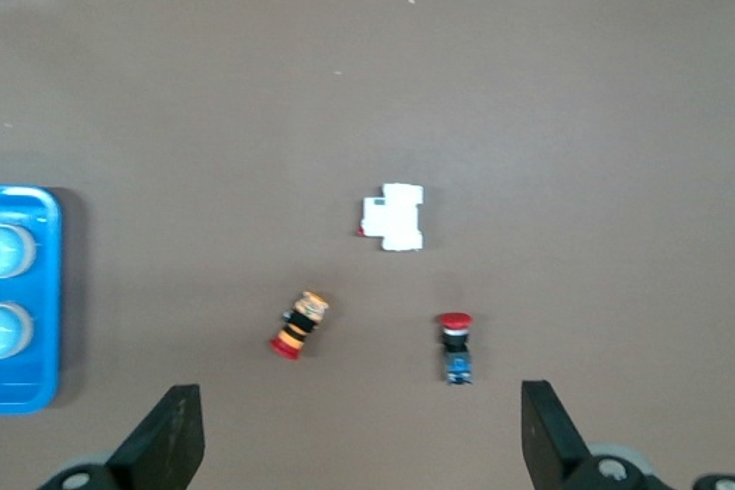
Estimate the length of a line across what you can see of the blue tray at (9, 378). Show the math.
Actual size ≈ 26.4 cm
Edge pixels: (3, 186), (3, 413)
Size in the image = 413 - 186 = 227 px
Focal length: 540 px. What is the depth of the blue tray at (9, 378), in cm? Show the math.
Depth = focal length · actual size / size in the image = 540 · 26.4 / 227 = 62.8 cm
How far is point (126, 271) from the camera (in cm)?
65.6
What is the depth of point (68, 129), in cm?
65.4
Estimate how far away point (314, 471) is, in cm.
66.2
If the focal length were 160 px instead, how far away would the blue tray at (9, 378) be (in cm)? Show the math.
Depth = focal length · actual size / size in the image = 160 · 26.4 / 227 = 18.6 cm
